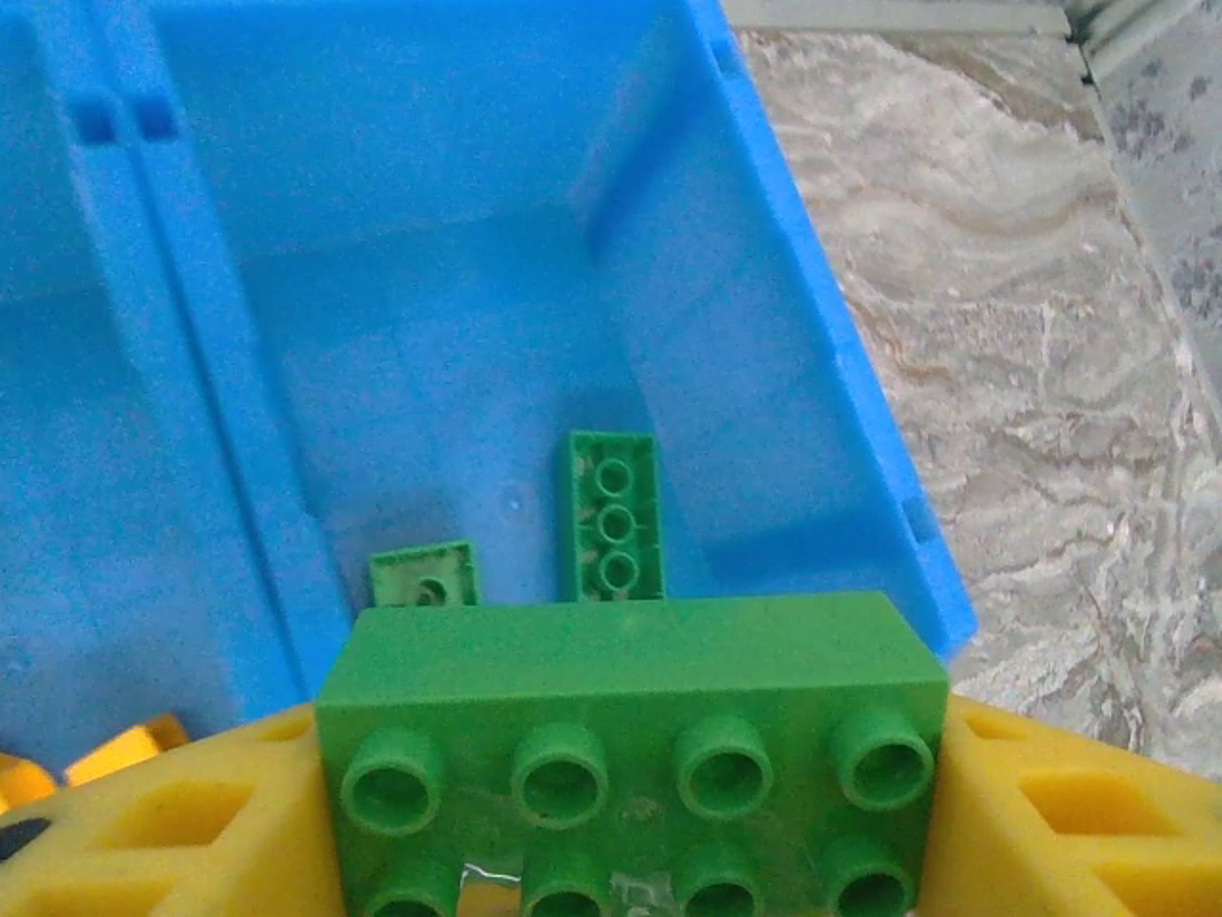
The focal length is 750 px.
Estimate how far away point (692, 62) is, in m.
0.215
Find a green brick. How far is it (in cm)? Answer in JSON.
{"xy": [728, 746], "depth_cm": 6.9}
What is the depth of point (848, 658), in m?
0.076
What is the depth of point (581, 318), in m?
0.293
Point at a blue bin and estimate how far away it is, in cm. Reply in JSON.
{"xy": [472, 230], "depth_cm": 28.6}
